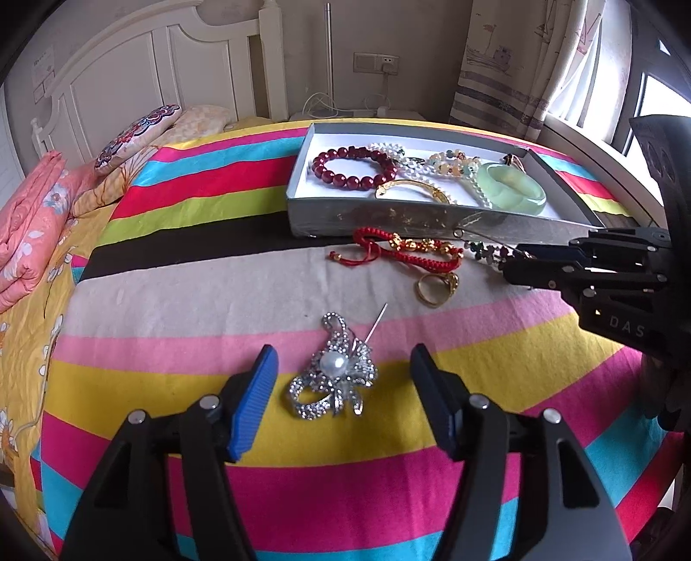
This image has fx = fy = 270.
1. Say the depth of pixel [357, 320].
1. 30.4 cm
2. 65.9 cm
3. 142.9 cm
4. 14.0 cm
4
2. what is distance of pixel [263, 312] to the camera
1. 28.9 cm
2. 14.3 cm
2
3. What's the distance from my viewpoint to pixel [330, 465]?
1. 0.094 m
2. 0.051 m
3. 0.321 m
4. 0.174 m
1
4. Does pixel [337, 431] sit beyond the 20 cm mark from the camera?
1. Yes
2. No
2
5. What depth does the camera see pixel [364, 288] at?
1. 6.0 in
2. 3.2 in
1
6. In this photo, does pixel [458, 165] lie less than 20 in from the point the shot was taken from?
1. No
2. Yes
2
